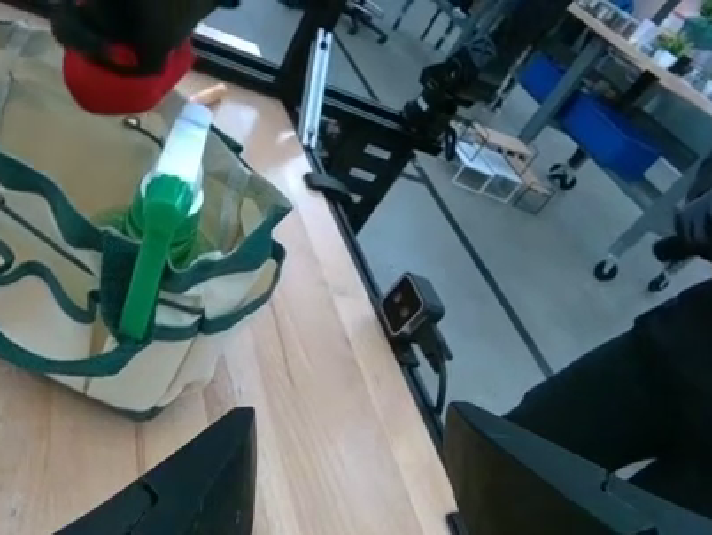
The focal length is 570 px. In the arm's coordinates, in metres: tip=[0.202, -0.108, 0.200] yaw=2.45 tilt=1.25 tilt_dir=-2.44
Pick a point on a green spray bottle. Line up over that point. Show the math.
Green spray bottle: at (153, 240)
Spot straight below the gripper: below the picture
Error right in the picture ≈ -0.043 m
Error up in the picture ≈ 0.106 m
Picture right, in the arm's axes = (cos(yaw), sin(yaw)) = (cos(2.45), sin(2.45)) = (-0.770, 0.638)
Picture up, in the arm's axes = (-sin(yaw), cos(yaw)) = (-0.638, -0.770)
Move = error right × picture right + error up × picture up = -0.043 × (-0.770, 0.638) + 0.106 × (-0.638, -0.770) = (-0.035, -0.109) m
Target = tip + move = (0.202, -0.108) + (-0.035, -0.109) = (0.167, -0.217) m
Length of the move = √((-0.035)² + (-0.109)²) = 0.114 m
Lined up before moving (within 0.02 m)? 0.114 ≥ 0.02, so no
